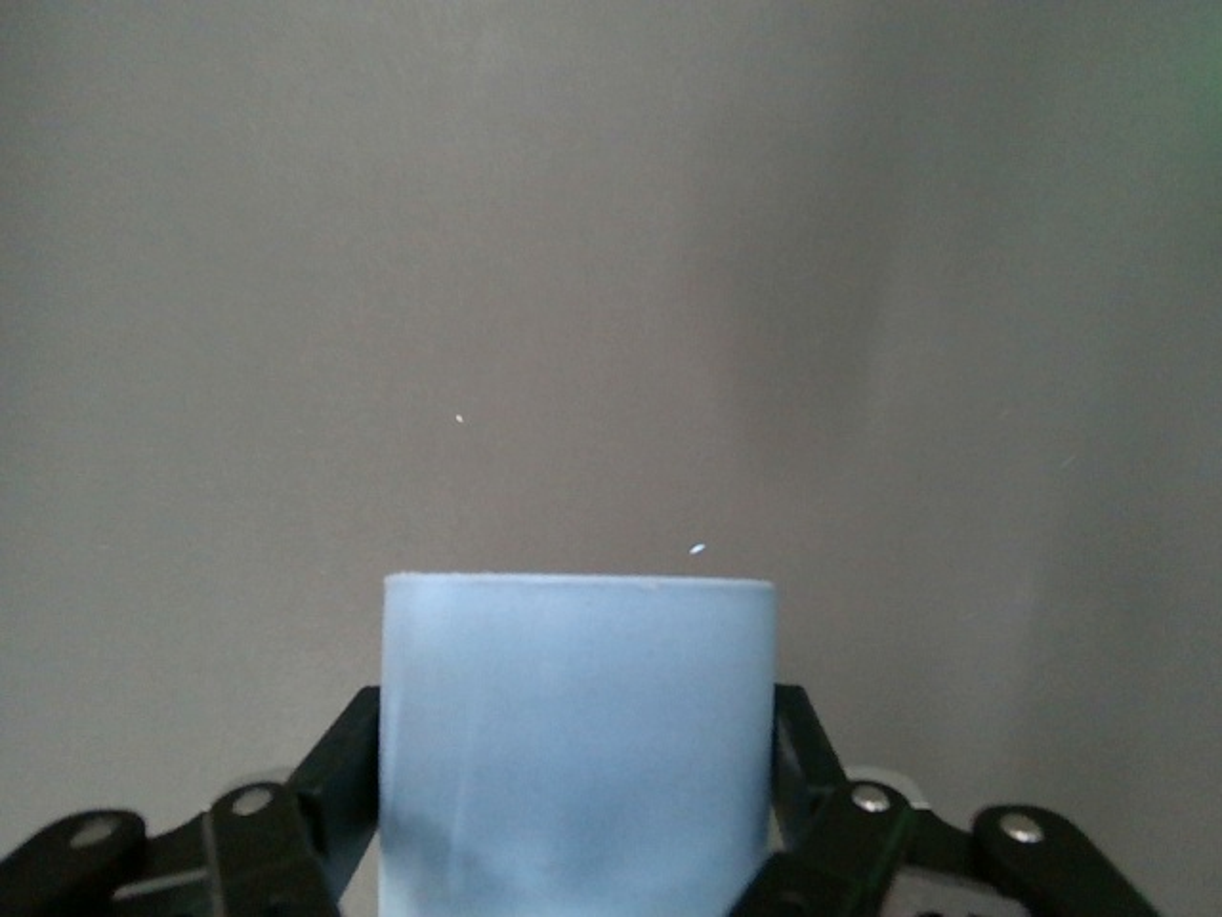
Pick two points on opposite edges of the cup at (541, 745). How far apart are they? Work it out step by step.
Actual size ≈ 6.8 cm
Endpoints: (380, 745), (770, 745)
Size in the image = 770 - 380 = 390 px
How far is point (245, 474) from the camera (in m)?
0.40
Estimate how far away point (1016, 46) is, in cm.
39.6
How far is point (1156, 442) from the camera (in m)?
0.42
